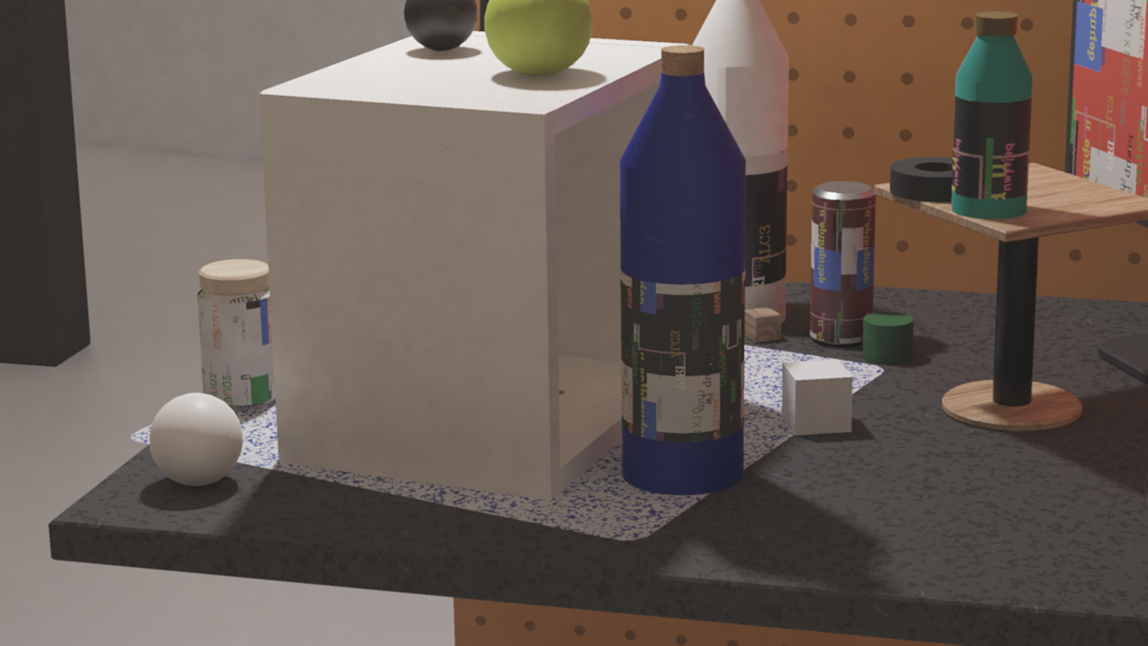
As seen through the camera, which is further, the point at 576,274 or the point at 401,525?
the point at 576,274

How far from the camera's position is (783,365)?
1.808m

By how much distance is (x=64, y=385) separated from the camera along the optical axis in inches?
153.21

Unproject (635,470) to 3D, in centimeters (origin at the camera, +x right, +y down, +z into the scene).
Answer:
(4.4, 10.5, 167.8)

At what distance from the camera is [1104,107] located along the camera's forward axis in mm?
2064

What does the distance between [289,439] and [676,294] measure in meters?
0.318

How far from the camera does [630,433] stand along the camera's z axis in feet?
5.494

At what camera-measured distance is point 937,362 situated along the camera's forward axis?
1.951 meters

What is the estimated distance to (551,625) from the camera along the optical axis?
260.1cm

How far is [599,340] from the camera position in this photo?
190.8cm

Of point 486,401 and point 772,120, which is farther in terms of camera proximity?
point 772,120

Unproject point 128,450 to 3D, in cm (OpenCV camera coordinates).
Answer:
(-67.9, 19.4, 358.4)

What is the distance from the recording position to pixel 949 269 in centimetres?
237.1

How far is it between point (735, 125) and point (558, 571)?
0.574 metres

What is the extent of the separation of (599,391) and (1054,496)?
0.372 metres

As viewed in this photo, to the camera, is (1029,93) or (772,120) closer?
(1029,93)

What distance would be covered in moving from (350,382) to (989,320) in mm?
641
